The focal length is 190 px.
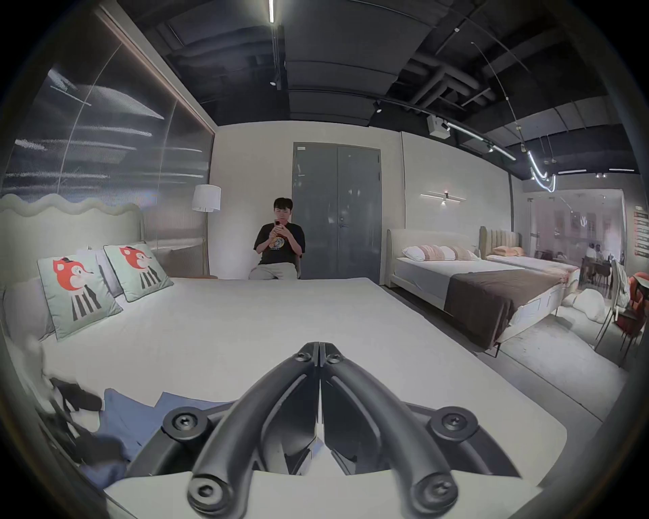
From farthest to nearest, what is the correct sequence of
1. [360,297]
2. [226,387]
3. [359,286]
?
[359,286]
[360,297]
[226,387]

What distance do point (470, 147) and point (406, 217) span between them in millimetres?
2585

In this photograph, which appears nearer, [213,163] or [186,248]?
[186,248]

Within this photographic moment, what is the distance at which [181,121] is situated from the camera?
1.552m

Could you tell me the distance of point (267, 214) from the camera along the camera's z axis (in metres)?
2.815

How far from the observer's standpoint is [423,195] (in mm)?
3057

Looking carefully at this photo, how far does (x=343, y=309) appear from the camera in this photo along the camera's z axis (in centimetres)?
85.2

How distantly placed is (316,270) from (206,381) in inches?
106.70

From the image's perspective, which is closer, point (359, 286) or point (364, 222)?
point (359, 286)

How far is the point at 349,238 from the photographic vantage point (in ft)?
9.957

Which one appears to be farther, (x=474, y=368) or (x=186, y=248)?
(x=186, y=248)

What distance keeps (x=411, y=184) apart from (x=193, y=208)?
338.1 cm

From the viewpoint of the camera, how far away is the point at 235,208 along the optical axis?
273.0 centimetres

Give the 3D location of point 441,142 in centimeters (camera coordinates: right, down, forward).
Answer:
(239.5, -242.9, 297.4)

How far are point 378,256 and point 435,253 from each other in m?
0.938

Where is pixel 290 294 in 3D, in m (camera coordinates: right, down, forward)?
(-0.187, 0.187, 1.046)

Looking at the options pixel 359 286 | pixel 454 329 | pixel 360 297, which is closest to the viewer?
pixel 360 297

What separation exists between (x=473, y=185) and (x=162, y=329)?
16.416 ft

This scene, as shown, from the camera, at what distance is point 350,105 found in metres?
2.259

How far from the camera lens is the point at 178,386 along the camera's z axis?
297 millimetres

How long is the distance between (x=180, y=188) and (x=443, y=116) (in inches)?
153.95

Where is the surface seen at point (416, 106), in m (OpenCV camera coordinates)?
(1.353, -2.267, 2.015)

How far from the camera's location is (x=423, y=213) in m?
3.100
